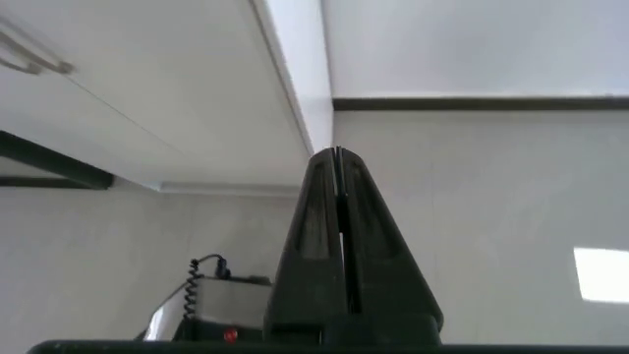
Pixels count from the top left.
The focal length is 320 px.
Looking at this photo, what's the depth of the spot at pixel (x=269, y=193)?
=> The depth is 110.4 cm.
